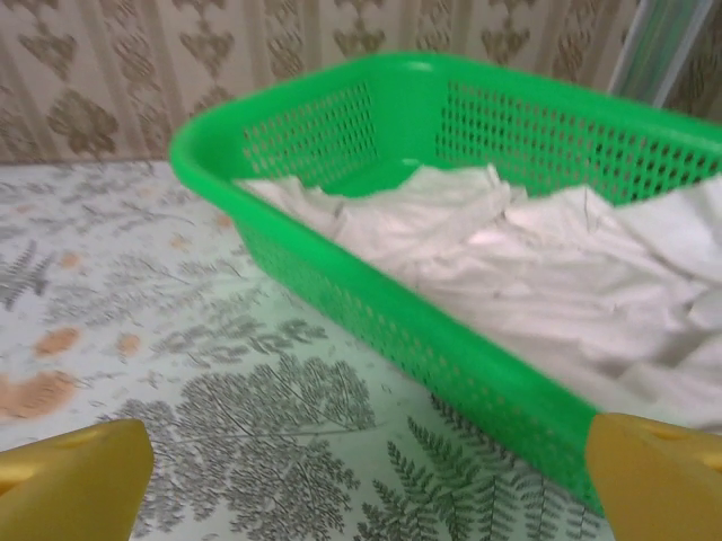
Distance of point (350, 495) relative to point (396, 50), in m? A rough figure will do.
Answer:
Roughly 0.39 m.
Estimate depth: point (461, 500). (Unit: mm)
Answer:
The depth is 207 mm.
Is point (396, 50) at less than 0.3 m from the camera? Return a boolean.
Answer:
False
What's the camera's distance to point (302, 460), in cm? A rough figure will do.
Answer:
About 22 cm from the camera.
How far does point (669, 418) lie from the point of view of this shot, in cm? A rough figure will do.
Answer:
Estimated at 15 cm.
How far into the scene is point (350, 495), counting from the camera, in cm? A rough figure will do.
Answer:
About 21 cm.
